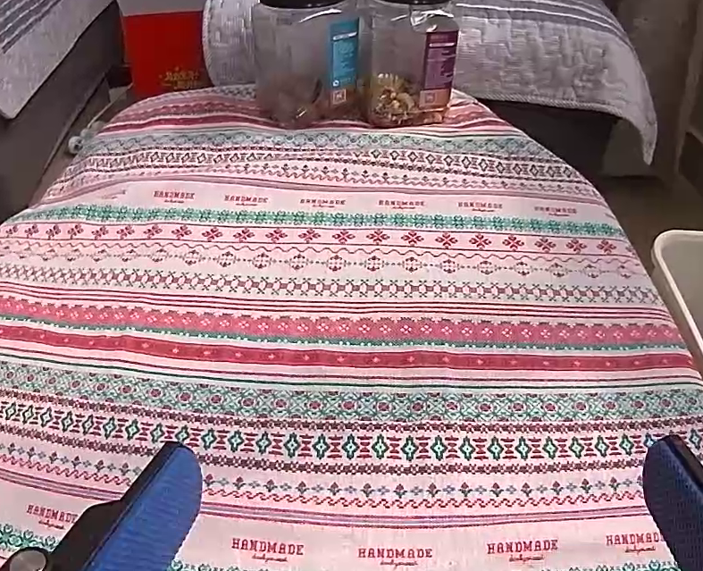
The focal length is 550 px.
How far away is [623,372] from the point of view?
1.168ft

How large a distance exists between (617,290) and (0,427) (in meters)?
0.489

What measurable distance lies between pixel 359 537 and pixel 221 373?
0.148m

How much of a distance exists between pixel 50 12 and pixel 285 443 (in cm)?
101.4

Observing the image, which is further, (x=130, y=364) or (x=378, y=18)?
(x=378, y=18)

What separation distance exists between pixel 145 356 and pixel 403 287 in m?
0.201

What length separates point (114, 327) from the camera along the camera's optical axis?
394mm

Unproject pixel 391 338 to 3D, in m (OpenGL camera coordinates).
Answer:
(0.028, -0.037, -0.386)

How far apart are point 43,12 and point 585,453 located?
112.2 cm

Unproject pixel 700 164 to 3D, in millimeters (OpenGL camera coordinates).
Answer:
(708, 254, -943)

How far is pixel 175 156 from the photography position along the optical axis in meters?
0.547

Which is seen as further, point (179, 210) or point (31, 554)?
point (179, 210)

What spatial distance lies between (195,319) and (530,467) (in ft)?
0.846

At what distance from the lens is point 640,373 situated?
35.5cm

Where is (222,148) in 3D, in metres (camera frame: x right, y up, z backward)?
(-0.137, 0.142, -0.553)

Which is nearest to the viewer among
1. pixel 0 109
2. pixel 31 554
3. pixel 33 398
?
pixel 31 554

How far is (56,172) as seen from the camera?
3.255 feet

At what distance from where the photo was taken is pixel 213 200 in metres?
0.499

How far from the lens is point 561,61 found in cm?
60.7

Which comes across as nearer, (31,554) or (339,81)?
(31,554)

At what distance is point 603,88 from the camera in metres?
0.593

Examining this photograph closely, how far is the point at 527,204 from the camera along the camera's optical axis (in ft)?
1.610

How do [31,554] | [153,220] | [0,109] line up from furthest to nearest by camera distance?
[0,109] → [153,220] → [31,554]
